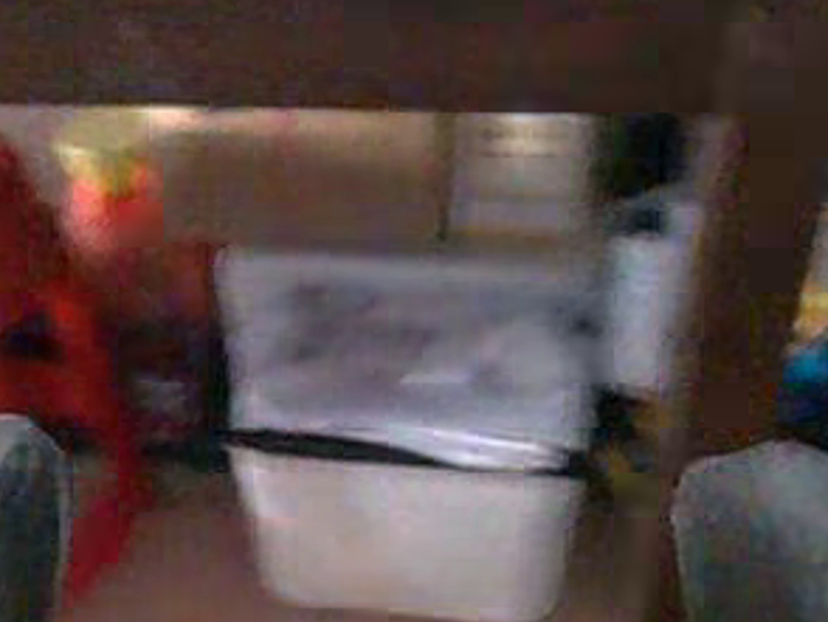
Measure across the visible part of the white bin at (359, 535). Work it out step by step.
True span ≈ 29.1 cm
Edge pixels: (250, 525), (564, 554)
Apparent span = √((564 − 250)² + (554 − 525)²) = 315 px
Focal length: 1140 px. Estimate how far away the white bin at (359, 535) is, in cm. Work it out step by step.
Depth = focal length × true span / apparent span = 1140 × 29.1 / 315 = 105.3 cm
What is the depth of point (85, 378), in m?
1.137
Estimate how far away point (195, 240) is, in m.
1.191
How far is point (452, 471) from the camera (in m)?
0.968
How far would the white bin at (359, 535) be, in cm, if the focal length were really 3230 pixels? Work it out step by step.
Depth = focal length × true span / apparent span = 3230 × 29.1 / 315 = 298.4 cm
